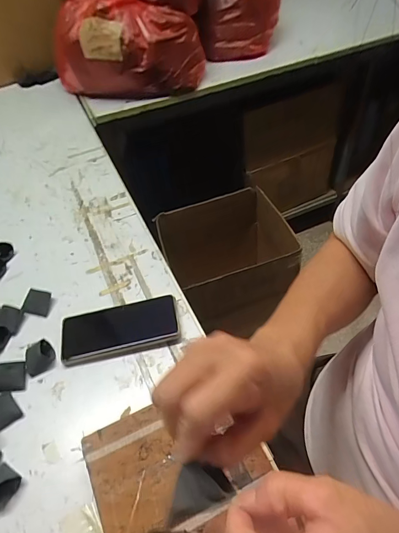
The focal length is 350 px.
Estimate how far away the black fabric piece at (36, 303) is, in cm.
52.5
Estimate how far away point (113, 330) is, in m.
0.485
